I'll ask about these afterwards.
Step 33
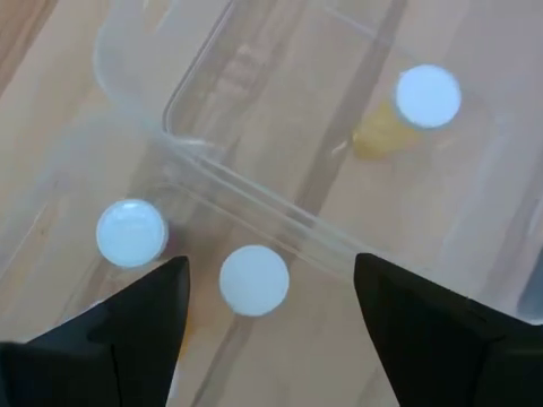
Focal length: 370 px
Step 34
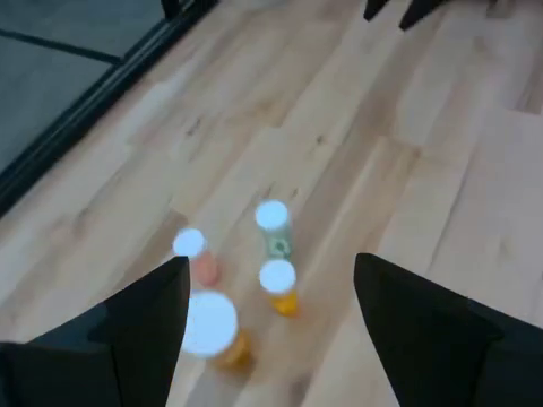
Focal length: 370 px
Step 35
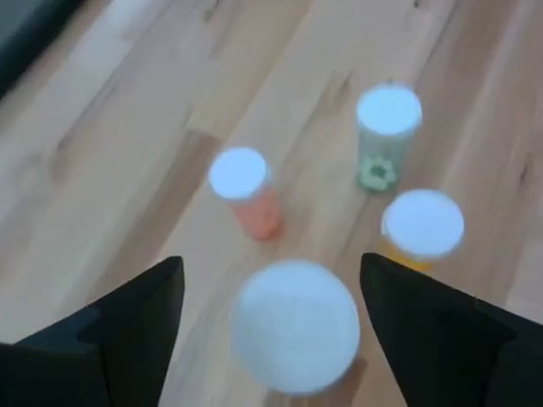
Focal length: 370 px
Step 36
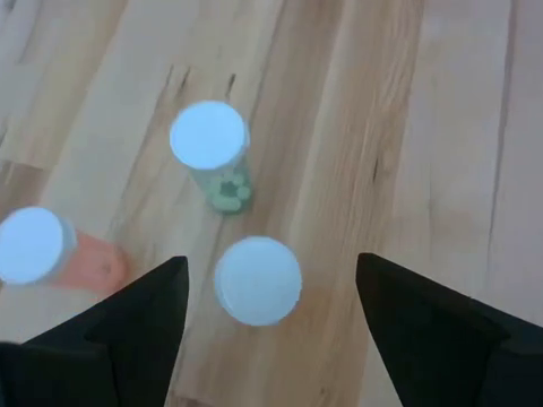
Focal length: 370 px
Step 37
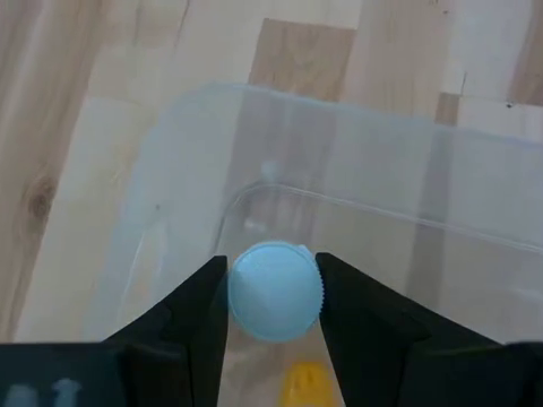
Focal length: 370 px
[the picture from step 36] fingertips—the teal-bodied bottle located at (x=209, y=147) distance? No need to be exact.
46 millimeters, roughly.

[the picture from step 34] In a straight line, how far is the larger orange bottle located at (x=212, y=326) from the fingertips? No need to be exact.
roughly 157 millimeters

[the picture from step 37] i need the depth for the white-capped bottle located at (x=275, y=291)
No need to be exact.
About 94 millimeters from the camera.

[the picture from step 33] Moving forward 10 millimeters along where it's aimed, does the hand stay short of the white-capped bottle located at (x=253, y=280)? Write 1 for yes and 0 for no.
1

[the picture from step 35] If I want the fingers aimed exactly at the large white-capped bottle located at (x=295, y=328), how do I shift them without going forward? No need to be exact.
You'd go 11 millimeters to the right and 27 millimeters down.

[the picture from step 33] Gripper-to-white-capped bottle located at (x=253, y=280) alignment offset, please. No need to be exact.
Adjust 3 millimeters to the left and 18 millimeters down.

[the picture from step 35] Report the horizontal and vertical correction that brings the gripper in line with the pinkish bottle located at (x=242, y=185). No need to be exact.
That's 8 millimeters to the left and 9 millimeters up.

